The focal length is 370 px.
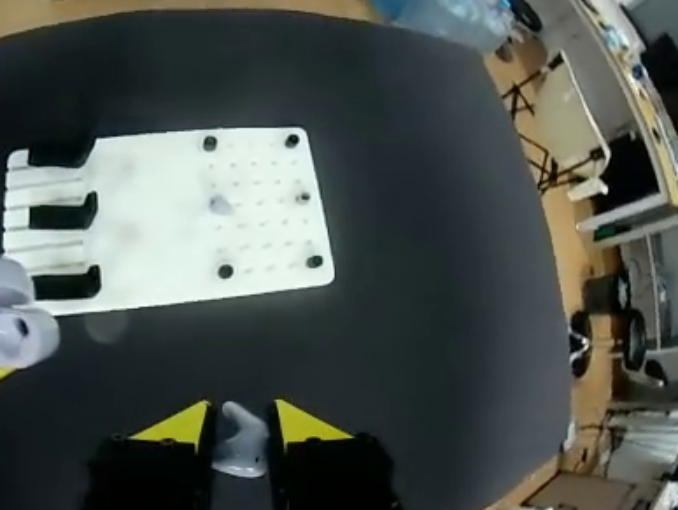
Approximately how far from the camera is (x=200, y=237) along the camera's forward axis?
29.7 cm

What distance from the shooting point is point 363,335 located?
0.347m

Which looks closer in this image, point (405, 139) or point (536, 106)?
point (405, 139)

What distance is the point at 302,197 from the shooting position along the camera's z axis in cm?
33.7

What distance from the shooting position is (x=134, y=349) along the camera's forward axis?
26.0 cm

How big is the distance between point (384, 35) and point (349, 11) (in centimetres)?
137.7

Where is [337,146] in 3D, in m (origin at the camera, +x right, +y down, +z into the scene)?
(0.001, -0.114, 0.380)

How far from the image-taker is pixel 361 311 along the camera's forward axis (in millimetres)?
351

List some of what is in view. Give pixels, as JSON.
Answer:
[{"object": "small earbud", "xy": [239, 440]}]

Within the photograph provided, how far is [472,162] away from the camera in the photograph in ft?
1.531

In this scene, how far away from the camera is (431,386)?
0.369 m

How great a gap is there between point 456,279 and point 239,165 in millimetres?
263

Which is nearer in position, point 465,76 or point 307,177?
point 307,177

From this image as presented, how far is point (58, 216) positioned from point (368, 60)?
0.399 m

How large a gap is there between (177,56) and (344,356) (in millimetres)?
353

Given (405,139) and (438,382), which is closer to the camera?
(438,382)

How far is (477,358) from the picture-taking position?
403 millimetres

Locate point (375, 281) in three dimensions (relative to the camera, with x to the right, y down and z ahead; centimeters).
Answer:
(3.6, 2.5, 36.4)
